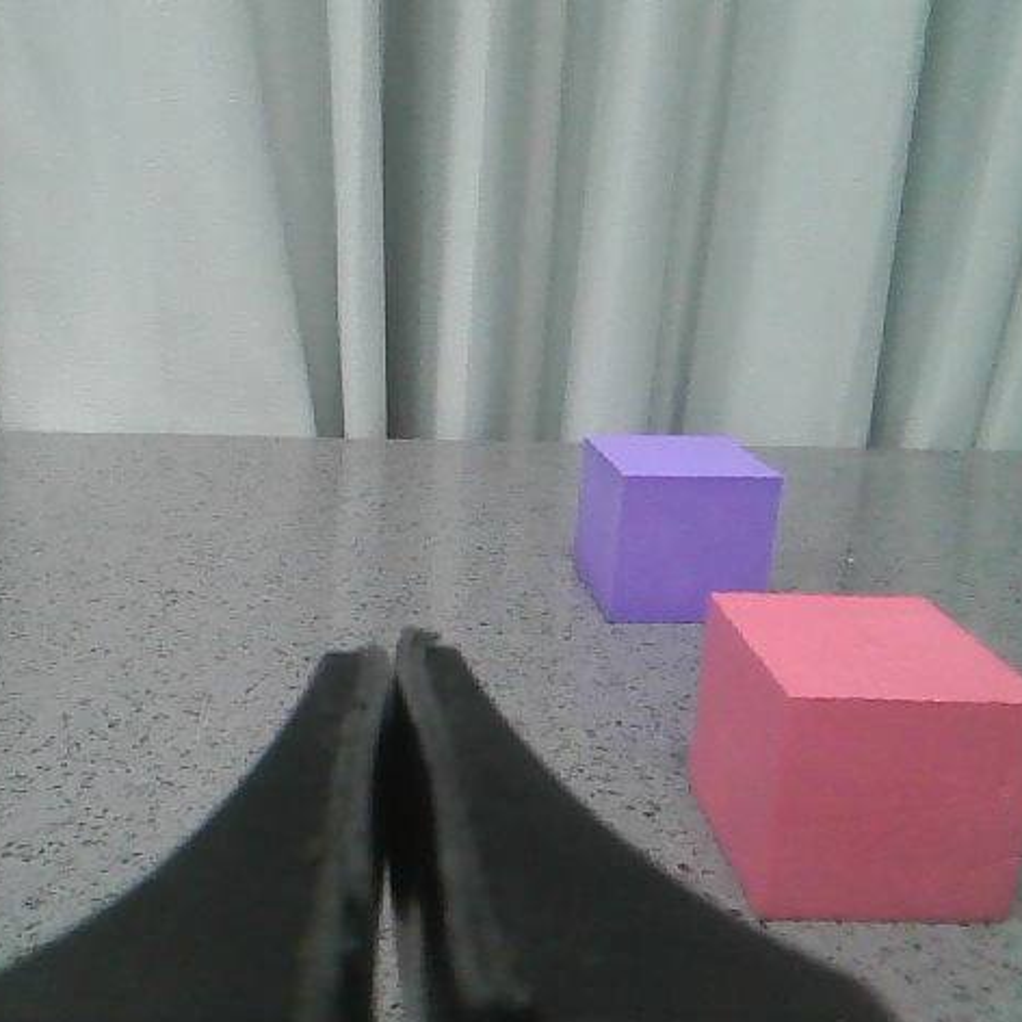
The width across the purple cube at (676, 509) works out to 8.2 centimeters.
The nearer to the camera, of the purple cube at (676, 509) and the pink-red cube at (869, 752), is the pink-red cube.
